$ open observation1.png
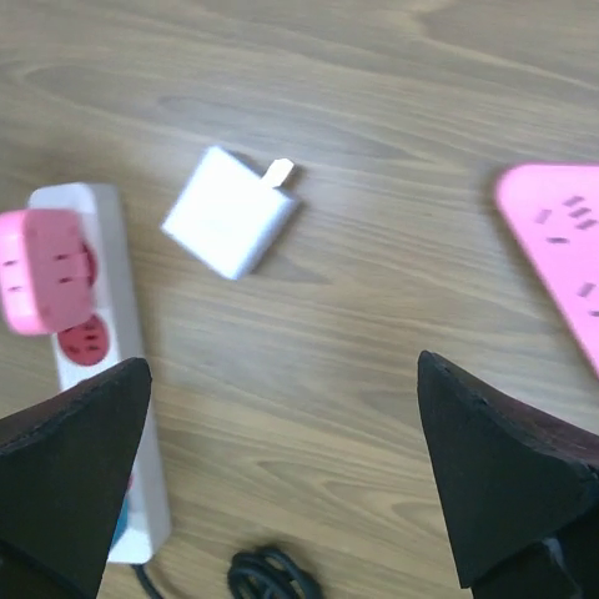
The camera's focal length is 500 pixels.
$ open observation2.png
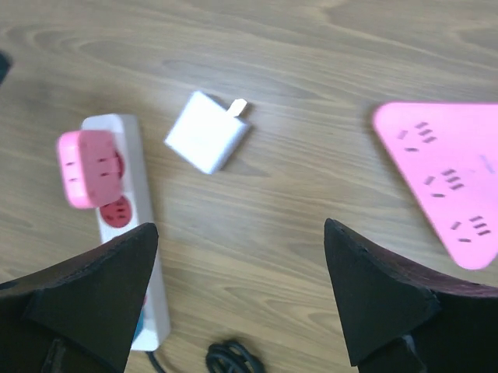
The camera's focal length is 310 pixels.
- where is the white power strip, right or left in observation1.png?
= left
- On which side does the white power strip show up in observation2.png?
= left
